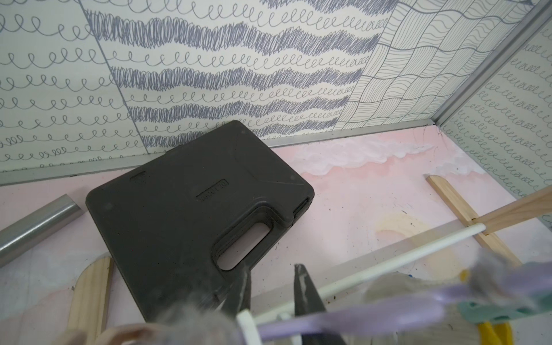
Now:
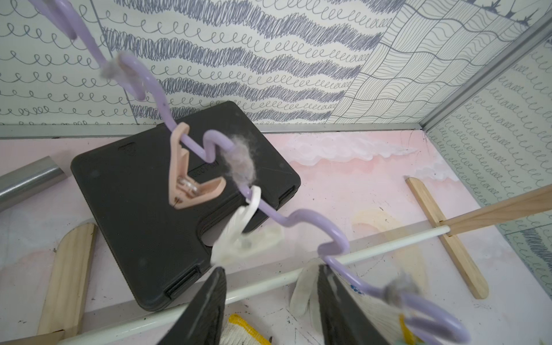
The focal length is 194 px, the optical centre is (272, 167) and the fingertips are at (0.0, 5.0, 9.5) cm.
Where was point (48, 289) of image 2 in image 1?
[66, 330]
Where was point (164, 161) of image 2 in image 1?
[174, 187]
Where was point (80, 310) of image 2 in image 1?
out of view
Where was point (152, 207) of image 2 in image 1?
[164, 234]
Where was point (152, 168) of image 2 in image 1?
[163, 195]
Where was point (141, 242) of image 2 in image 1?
[155, 272]
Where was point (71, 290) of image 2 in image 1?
[89, 329]
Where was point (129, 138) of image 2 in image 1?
[139, 168]
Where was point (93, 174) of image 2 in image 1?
[106, 206]
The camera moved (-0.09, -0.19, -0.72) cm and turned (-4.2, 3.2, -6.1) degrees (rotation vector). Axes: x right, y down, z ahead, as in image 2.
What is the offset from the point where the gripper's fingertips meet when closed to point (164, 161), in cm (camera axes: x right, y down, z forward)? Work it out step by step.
Same point in image 1: (174, 187)
Lens distortion: small
Corrected for the turn = (174, 187) rotated by (4.2, -3.2, 6.1) degrees = (159, 162)
Shift in x = 159 − 164 = -5 px, too small to triangulate
Depth by eye ≈ 24.4 cm
Right of the camera = (x − centre x) × depth / focal length = (164 − 272) × 24.4 / 194 = -13.6 cm
Down from the camera = (y − centre y) × depth / focal length = (161 − 167) × 24.4 / 194 = -0.8 cm
From the fingertips = (right, down, depth) − fingertips = (-13.6, -0.8, 24.4) − (0.0, 5.0, 9.5) = (-13.6, -5.8, 14.9) cm
Between the fingers? no
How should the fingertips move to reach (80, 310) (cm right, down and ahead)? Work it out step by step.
Same point in image 1: out of view, so can't triangulate
Depth by eye ≈ 19.8 cm
Right of the camera ≈ -19.6 cm
Down from the camera ≈ 13.7 cm
From the fingertips = (right, down, depth) − fingertips = (-19.6, 13.7, 19.8) − (0.0, 5.0, 9.5) = (-19.6, 8.7, 10.3) cm
Between the fingers? no
